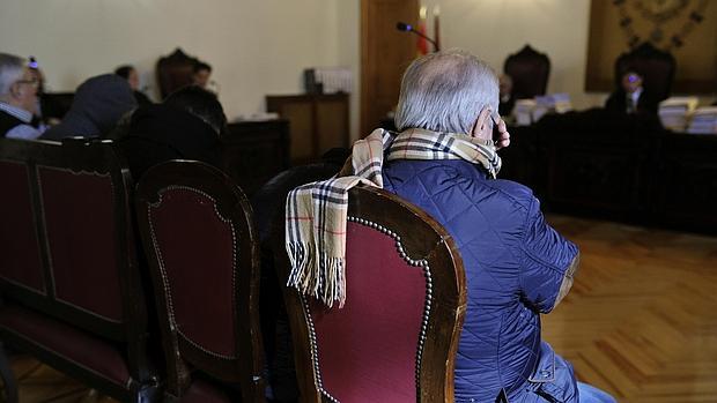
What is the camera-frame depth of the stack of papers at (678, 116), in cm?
401.2
